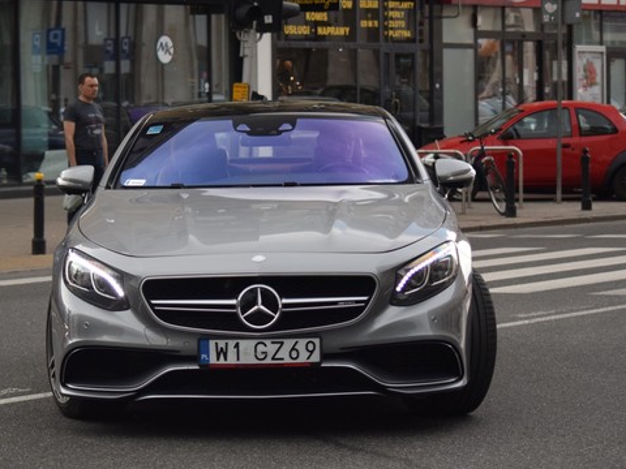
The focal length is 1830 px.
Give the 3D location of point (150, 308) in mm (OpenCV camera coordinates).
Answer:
(-677, 307, 7620)

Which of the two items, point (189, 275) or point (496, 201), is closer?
point (189, 275)

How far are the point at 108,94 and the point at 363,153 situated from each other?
20586mm

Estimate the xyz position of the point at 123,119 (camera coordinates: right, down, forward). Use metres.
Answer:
(-3.09, -1.88, 29.78)

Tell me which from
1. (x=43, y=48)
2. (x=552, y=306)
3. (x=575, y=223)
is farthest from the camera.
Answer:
(x=43, y=48)

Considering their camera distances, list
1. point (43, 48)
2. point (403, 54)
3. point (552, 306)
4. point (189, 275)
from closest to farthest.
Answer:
point (189, 275) < point (552, 306) < point (43, 48) < point (403, 54)

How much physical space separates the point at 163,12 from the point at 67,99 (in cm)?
303

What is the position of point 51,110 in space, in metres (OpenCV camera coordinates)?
(-4.05, -1.93, 28.31)

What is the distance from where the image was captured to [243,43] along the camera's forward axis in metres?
21.8

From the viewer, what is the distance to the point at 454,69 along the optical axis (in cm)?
3868

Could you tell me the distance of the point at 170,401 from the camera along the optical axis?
7811mm

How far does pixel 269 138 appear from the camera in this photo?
30.8 ft

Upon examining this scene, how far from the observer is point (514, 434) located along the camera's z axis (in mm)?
7887

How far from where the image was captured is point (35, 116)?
28.0 m

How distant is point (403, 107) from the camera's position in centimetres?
3746

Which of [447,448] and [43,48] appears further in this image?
[43,48]

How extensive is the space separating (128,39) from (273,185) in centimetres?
2138

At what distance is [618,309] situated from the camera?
42.6 ft

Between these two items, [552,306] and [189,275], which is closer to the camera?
[189,275]

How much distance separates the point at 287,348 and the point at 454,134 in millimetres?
31328

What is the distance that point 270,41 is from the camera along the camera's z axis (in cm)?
3363

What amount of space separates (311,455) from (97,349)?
41.1 inches

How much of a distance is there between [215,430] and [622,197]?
63.8 feet
